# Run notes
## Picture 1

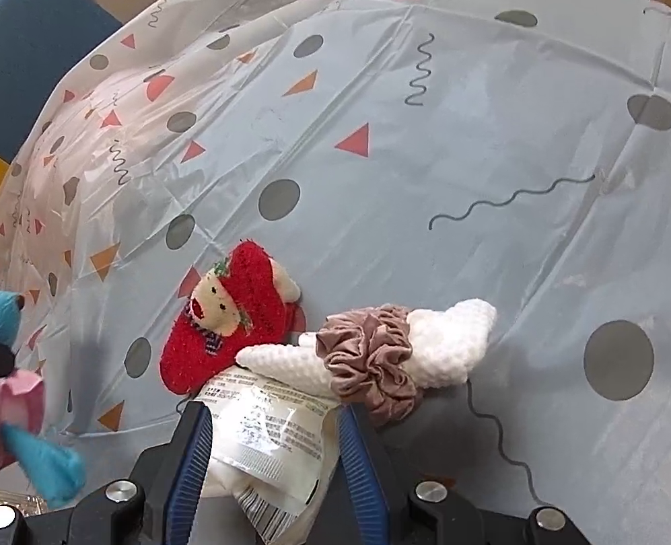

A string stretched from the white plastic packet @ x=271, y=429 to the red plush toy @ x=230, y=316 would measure 0.064 m.
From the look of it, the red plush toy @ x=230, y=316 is 0.197 m from the camera.
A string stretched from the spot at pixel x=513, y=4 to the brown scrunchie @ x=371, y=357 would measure 0.275 m.
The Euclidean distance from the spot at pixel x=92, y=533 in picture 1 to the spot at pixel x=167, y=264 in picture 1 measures 0.260 m.
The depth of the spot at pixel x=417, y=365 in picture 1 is 0.138 m.
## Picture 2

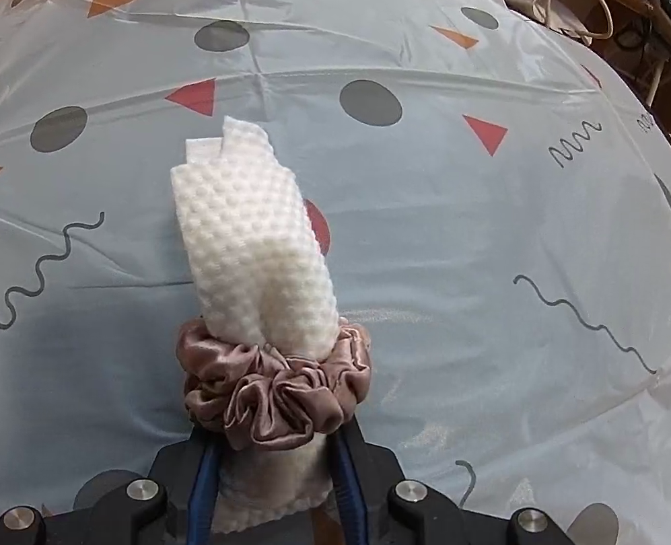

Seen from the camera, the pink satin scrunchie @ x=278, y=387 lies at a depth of 0.094 m.
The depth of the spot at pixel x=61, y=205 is 0.139 m.
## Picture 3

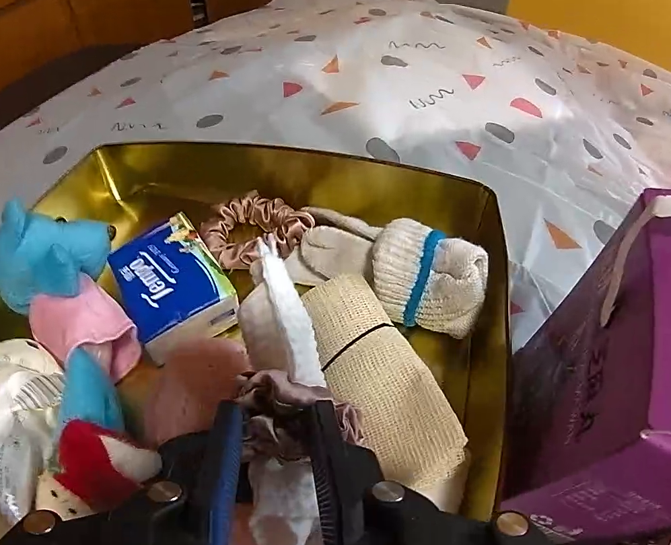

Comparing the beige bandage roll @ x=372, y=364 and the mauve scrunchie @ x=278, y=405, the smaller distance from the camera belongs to the mauve scrunchie.
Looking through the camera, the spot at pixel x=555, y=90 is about 0.432 m away.
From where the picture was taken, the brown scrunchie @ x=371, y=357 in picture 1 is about 0.136 m away.
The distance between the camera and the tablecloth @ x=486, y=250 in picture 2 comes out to 0.162 m.
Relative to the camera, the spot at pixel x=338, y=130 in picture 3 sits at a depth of 0.334 m.
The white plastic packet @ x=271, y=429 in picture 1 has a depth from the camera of 0.155 m.
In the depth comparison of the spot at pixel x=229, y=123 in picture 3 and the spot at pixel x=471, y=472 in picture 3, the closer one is the spot at pixel x=471, y=472 in picture 3.
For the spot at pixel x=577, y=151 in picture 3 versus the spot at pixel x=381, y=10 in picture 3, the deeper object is the spot at pixel x=381, y=10 in picture 3.
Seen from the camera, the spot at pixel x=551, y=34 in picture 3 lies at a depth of 0.636 m.
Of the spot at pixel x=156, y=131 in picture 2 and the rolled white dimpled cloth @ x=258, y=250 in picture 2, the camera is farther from the spot at pixel x=156, y=131 in picture 2.
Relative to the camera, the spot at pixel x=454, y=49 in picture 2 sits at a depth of 0.230 m.
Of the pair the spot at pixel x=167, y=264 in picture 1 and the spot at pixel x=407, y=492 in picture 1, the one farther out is the spot at pixel x=167, y=264 in picture 1.
